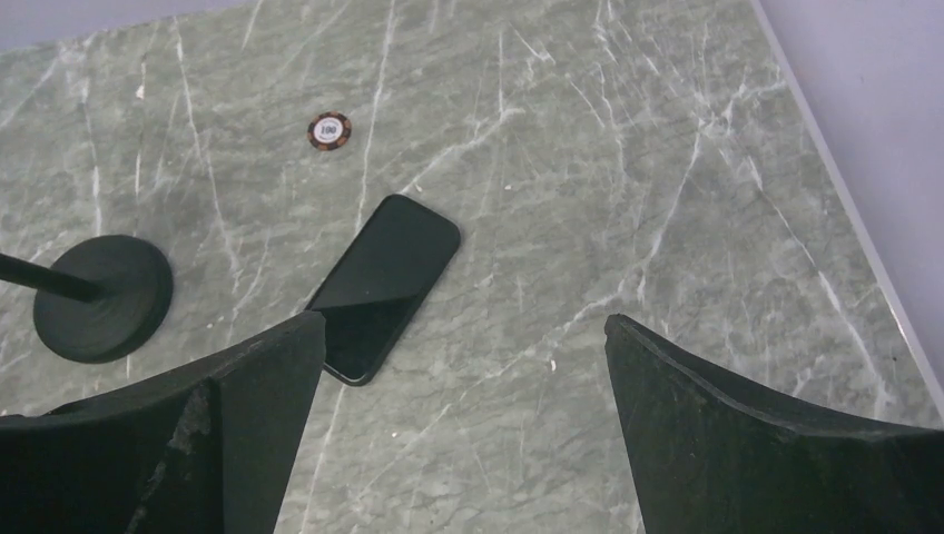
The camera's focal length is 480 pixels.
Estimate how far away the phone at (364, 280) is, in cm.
40.2
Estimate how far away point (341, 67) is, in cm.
46.7
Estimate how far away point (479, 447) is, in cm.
35.2
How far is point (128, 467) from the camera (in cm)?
6.9
